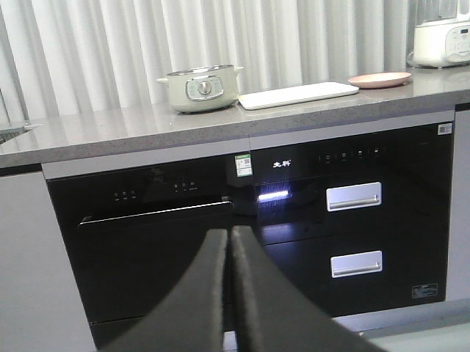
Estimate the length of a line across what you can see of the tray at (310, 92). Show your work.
True span ≈ 38.5 cm
Edges: (239, 104), (354, 86)
Span in pixels = √((354 - 239)² + (104 - 86)²) = 116 px
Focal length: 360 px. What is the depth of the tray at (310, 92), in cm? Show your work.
Distance = focal length · true span / span in pixels = 360 · 38.5 / 116 = 119.5 cm
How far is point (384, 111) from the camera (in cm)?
100.4
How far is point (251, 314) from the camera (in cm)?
7.6
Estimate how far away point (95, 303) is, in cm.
113.4
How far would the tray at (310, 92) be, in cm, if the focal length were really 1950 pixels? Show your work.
Distance = focal length · true span / span in pixels = 1950 · 38.5 / 116 = 647.2 cm
